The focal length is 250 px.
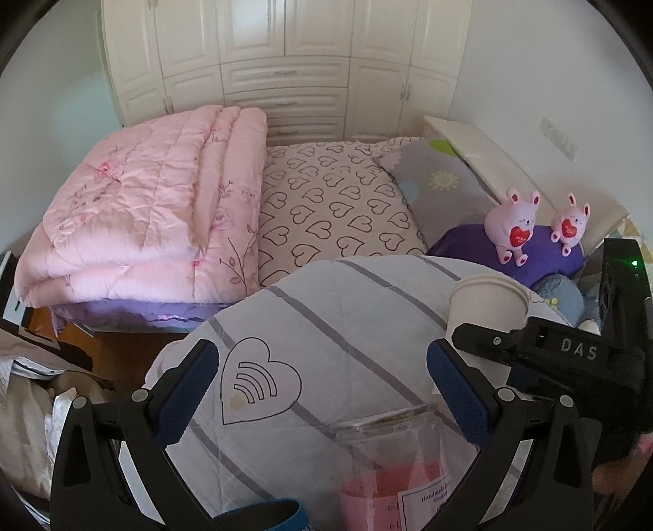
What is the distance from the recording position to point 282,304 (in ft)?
0.661

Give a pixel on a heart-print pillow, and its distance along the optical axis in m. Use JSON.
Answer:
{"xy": [339, 204], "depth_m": 0.912}

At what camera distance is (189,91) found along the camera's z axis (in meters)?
1.126

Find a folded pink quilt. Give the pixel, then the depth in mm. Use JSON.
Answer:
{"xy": [143, 213], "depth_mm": 512}

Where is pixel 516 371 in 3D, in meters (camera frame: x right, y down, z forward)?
(0.095, 0.050, 0.086)

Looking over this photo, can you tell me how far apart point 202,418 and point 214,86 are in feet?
5.530

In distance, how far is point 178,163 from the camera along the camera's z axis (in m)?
0.632

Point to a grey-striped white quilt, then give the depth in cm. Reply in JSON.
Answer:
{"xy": [327, 327], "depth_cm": 19.1}

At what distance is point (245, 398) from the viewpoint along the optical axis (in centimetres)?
15.5

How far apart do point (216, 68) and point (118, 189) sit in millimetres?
1082

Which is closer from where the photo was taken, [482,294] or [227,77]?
[482,294]

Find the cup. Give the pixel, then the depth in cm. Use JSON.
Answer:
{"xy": [486, 311], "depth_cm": 14.0}

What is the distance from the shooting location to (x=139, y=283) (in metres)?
0.500

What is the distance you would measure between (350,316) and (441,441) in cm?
12.6

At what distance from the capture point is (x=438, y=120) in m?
1.164

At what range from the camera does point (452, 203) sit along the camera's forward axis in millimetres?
751

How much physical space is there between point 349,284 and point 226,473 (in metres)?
0.183

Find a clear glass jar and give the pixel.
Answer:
[392, 462]

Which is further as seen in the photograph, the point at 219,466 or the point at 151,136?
the point at 151,136

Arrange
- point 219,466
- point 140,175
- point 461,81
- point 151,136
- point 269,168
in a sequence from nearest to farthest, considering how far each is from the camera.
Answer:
point 219,466, point 140,175, point 151,136, point 269,168, point 461,81

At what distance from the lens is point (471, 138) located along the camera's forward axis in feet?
3.482

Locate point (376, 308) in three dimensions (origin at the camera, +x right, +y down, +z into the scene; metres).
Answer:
(0.046, 0.033, 0.203)
